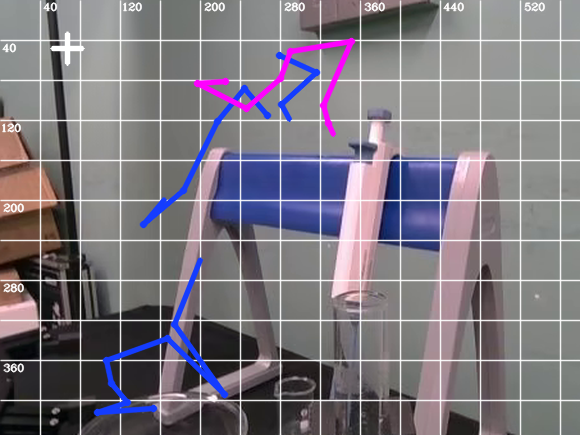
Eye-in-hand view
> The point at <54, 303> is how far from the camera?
1.73 meters
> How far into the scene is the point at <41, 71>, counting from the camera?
1.90 meters
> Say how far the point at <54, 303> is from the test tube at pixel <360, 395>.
1.79 meters
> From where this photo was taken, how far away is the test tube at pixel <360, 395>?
0.15 meters
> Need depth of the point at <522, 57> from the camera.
0.68 meters
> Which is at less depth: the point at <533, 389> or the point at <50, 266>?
the point at <533, 389>
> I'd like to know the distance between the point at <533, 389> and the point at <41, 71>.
1.90 meters
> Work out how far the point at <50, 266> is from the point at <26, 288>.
0.25 meters
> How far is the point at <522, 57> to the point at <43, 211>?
1.63 meters
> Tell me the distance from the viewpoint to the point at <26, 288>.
1.89 meters
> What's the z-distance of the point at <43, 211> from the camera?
1.81 meters
